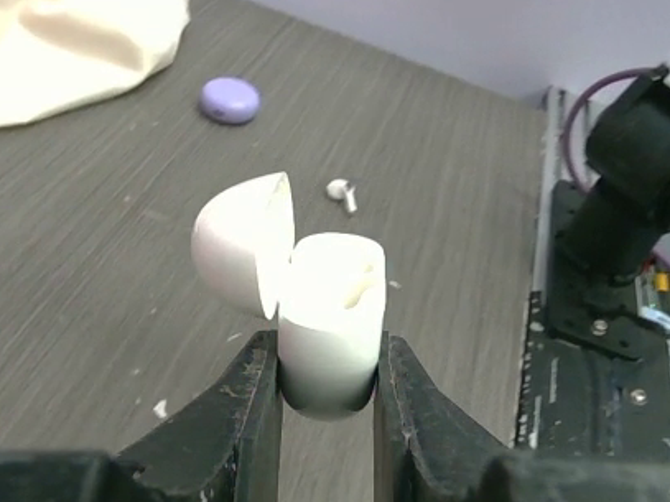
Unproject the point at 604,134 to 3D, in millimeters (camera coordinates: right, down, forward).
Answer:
(182, -79, 437)

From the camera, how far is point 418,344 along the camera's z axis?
41.2 centimetres

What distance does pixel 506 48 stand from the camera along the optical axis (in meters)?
0.73

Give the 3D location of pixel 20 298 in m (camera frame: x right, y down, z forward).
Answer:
(-0.179, 0.027, 0.362)

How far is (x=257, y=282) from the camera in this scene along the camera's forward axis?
0.11 metres

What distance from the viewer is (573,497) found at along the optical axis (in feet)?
0.12

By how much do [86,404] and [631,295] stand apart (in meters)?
0.39

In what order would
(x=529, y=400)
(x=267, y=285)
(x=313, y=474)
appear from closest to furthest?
(x=267, y=285), (x=313, y=474), (x=529, y=400)

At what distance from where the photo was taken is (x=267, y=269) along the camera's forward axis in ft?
0.38

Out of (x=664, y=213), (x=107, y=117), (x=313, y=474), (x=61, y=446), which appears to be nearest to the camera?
(x=61, y=446)

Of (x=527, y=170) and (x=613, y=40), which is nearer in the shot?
(x=527, y=170)

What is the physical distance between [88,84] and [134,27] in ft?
0.21

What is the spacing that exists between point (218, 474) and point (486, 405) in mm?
343

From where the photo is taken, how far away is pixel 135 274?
15.62 inches

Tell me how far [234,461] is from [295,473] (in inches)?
10.28

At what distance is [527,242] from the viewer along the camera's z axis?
1.714 ft

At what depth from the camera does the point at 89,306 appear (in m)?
0.37

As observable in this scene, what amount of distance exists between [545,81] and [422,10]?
0.16 meters

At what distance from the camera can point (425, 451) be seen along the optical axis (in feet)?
0.26

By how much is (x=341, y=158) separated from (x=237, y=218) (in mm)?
435

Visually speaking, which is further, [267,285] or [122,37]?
[122,37]

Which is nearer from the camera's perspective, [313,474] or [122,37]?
[313,474]

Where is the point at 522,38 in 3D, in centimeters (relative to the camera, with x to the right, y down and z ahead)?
(20.8, -23.5, 72.1)
